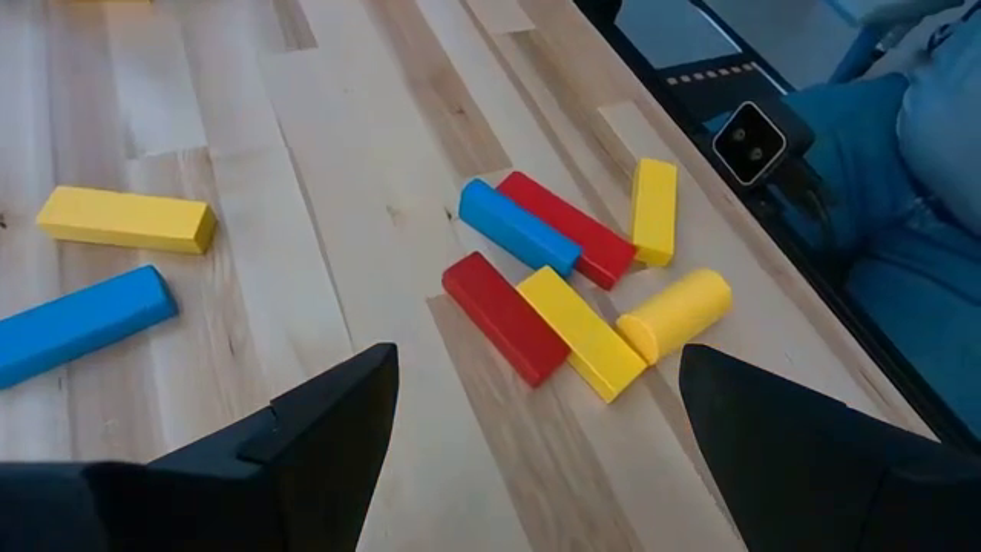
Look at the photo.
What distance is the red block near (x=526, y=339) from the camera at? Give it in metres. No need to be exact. roughly 0.25 m
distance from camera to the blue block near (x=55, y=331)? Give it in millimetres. roughly 215 mm
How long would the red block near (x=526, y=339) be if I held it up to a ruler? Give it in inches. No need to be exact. roughly 3 in
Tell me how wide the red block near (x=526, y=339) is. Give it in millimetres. roughly 27 mm
